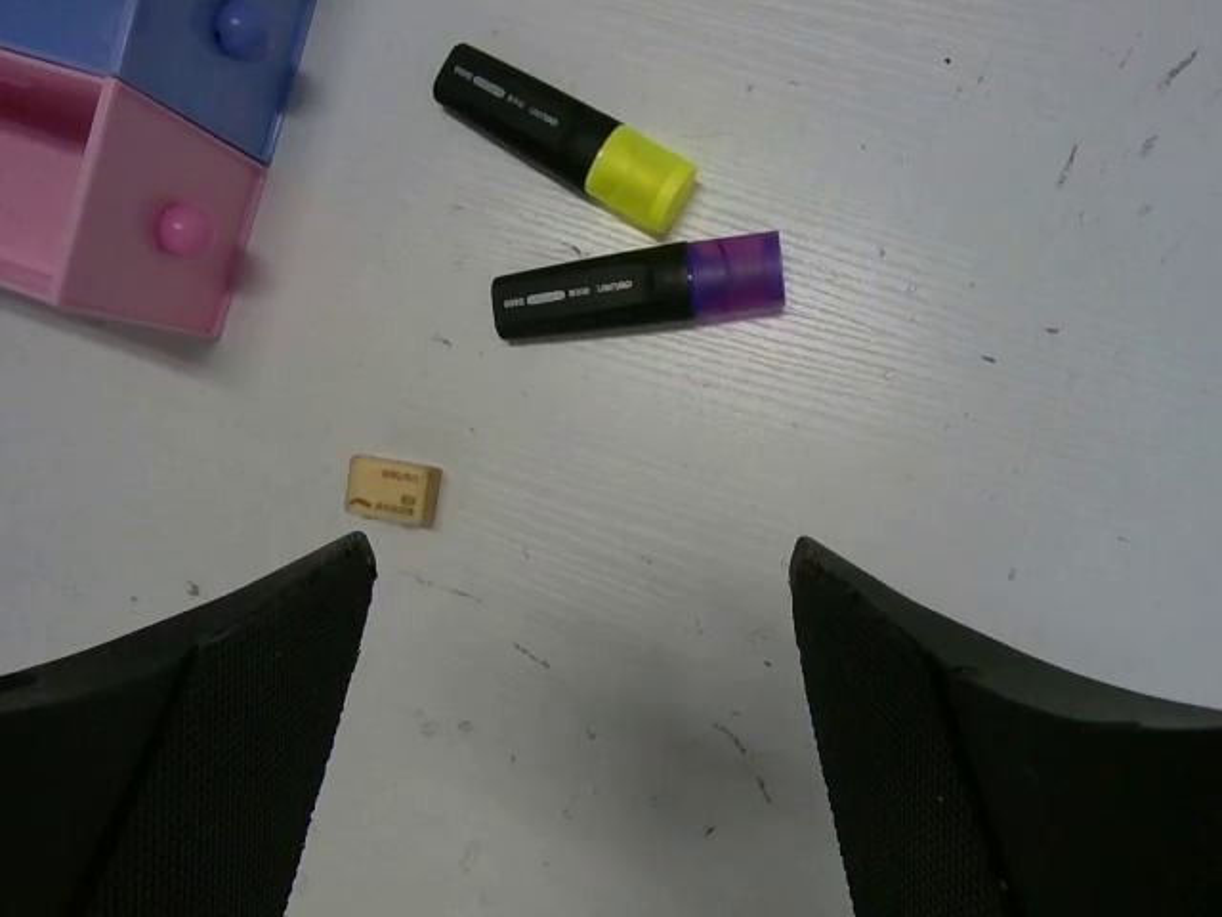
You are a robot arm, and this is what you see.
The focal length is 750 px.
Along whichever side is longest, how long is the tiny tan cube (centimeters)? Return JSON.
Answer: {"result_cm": 3.4}
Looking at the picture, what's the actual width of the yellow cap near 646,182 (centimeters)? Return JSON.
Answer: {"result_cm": 3.5}
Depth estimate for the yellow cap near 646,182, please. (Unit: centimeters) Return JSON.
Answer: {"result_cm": 25.9}
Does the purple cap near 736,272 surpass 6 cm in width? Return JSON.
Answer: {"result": false}
